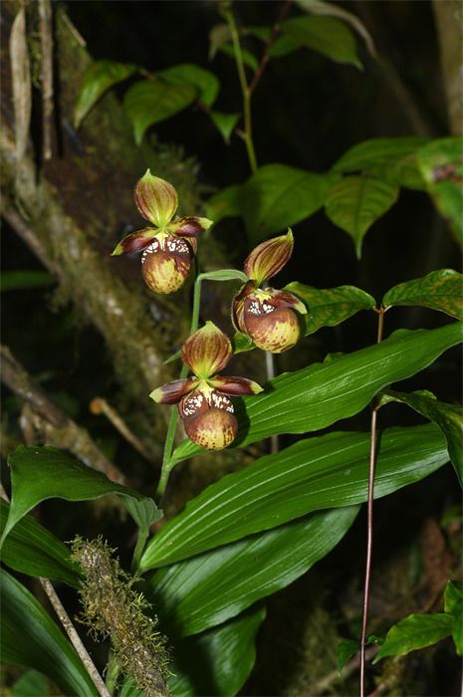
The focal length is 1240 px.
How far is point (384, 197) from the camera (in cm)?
86.1
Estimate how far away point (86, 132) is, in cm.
96.2
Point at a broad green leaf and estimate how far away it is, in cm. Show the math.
Location: (296, 488)
Edges: (143, 554), (442, 437)
Apparent size = sqrt((442 - 143)^2 + (554 - 437)^2) = 321 px
Actual size ≈ 18.1 cm
Distance from the camera = focal length * actual size / apparent size = 1240 * 18.1 / 321 = 69.9 cm
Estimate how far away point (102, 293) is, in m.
0.977
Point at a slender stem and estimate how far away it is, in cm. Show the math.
Location: (175, 411)
Edges: (137, 543), (201, 276)
Apparent size = sqrt((201 - 137)^2 + (543 - 276)^2) = 275 px
Actual size ≈ 15.4 cm
Distance from the camera = focal length * actual size / apparent size = 1240 * 15.4 / 275 = 69.4 cm
